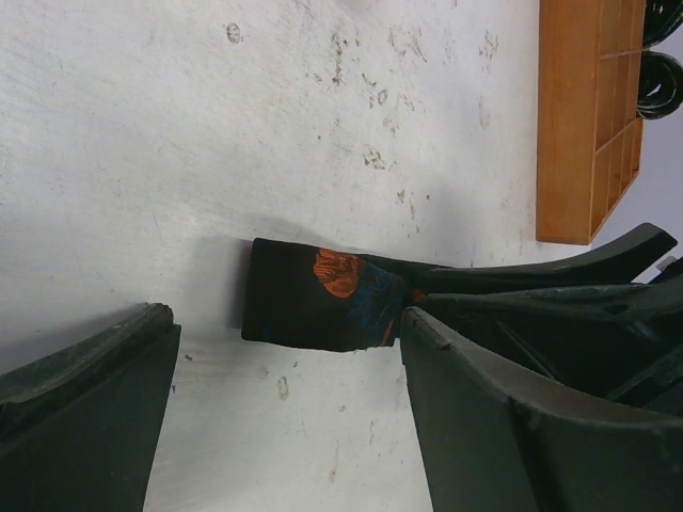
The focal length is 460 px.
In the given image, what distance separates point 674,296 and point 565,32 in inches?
12.80

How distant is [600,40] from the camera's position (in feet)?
1.357

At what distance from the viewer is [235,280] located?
0.175 m

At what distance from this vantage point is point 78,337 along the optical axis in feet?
0.422

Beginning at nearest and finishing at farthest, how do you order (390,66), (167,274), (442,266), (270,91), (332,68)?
1. (167,274)
2. (270,91)
3. (332,68)
4. (390,66)
5. (442,266)

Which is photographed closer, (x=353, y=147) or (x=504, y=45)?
(x=353, y=147)

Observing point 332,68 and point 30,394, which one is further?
point 332,68

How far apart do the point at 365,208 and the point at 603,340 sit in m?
0.120

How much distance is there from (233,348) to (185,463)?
0.148ft

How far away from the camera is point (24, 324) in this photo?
0.381ft

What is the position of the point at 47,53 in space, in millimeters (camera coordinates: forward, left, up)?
(115, 77, 53)

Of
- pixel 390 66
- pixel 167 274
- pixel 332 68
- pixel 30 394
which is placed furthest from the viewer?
pixel 390 66

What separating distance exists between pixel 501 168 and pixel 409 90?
16.0 centimetres

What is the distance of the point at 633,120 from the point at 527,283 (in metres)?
0.500

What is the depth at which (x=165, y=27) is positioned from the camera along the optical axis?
141mm

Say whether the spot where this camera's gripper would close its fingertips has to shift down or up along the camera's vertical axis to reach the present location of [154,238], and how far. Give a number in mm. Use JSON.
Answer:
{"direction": "up", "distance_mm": 25}

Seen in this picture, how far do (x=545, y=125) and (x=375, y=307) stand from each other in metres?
0.351

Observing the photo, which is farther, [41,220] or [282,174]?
[282,174]

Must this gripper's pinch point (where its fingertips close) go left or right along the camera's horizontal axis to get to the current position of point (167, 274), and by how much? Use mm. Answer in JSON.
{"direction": "left", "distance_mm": 41}

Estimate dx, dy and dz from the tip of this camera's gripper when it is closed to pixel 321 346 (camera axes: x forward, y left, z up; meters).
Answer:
(0.028, -0.010, -0.016)

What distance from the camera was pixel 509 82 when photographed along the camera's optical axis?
0.389 meters

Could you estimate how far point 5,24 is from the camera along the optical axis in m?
0.107

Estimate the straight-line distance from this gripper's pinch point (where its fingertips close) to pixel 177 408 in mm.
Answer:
55

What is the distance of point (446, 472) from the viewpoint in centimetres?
10.3

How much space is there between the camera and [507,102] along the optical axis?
0.390m

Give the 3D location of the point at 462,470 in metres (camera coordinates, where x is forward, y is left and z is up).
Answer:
(0.093, -0.024, -0.043)

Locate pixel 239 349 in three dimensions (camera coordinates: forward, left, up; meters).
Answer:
(0.181, 0.041, -0.037)
